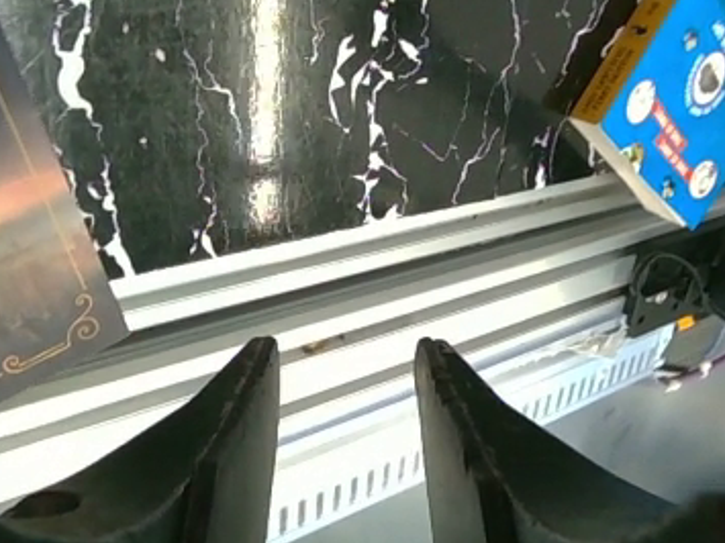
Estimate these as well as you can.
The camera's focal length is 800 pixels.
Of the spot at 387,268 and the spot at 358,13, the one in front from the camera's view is the spot at 358,13.
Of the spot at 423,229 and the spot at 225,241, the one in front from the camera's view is the spot at 225,241.
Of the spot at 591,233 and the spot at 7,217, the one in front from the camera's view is the spot at 7,217.
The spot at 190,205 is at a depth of 29.8 centimeters.
